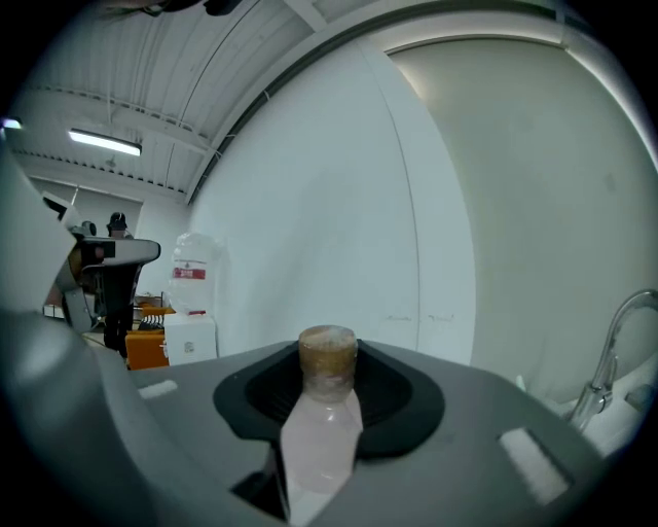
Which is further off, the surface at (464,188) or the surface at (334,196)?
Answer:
The surface at (334,196).
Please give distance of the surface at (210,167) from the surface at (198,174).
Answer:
Roughly 253 millimeters in a straight line.
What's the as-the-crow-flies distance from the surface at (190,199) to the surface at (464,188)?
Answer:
approx 3984 millimeters
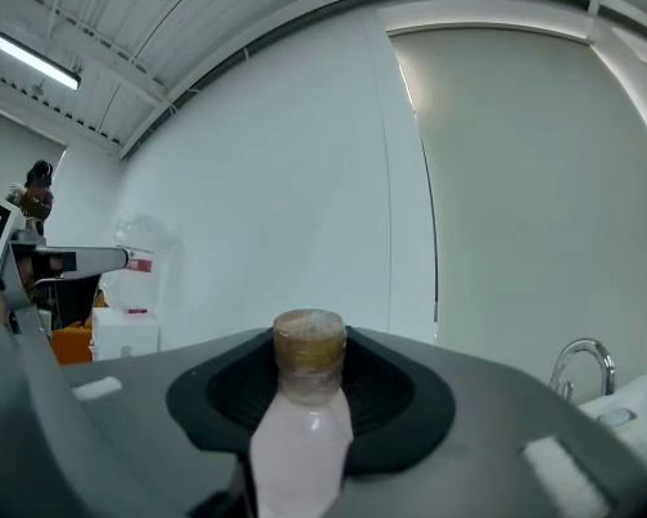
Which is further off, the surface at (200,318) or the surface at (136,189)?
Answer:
The surface at (136,189).
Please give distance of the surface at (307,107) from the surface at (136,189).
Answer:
Roughly 1879 millimeters in a straight line.
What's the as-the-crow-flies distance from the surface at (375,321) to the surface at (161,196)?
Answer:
approx 1412 millimeters
